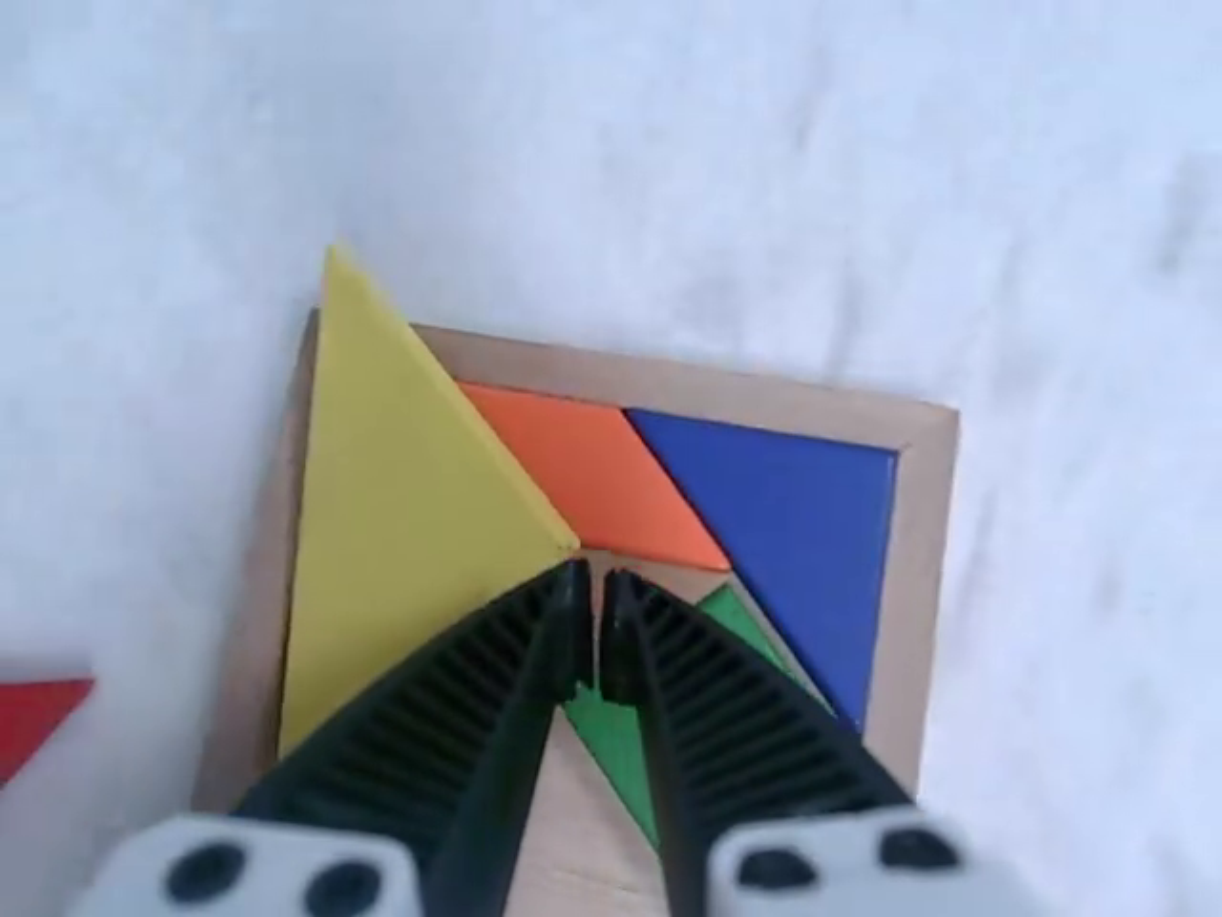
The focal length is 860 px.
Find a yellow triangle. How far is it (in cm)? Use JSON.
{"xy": [392, 516], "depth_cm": 15.5}
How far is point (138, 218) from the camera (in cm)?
18.3
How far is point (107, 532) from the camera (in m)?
0.17
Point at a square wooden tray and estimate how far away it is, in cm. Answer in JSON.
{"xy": [919, 595], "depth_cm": 15.2}
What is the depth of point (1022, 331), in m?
0.16
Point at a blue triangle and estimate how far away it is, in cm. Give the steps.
Position in the image: (781, 516)
Edge pixels: (739, 574), (895, 464)
Apparent size = √((895 − 739)² + (574 − 464)²) = 191 px
Actual size ≈ 3.4 cm
Distance from the camera = focal length × actual size ÷ apparent size = 860 × 3.4 ÷ 191 = 15.3 cm
